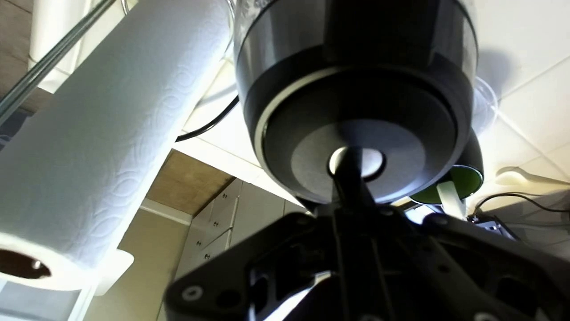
<question>In this picture, how far from the camera is the point at pixel column 356, row 98?</question>
<answer>The camera is 13.1 centimeters from the point at pixel column 356, row 98.</answer>
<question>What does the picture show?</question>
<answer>A dark gripper is in front of a round black and silver object, with a white paper roll to the left and cabinets in the background.</answer>
<question>What's the depth to the surface at column 228, row 70?</question>
<answer>41.9 centimeters from the camera.</answer>
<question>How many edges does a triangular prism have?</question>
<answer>A triangular prism has nine edges.</answer>
<question>How far do you reckon the point at pixel column 356, row 98 is from the surface at column 169, row 198?</question>
<answer>Just about 233.6 centimeters.</answer>
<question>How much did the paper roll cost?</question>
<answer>Can't tell from the photo.</answer>
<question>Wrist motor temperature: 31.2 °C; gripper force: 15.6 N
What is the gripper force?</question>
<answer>The gripper force is 15.6 N.</answer>
<question>Which of the surface at column 16, row 254 and the surface at column 438, row 183 is at the greater distance from the camera?</question>
<answer>Farther: the surface at column 438, row 183</answer>
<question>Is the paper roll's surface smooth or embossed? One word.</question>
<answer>Embossed</answer>
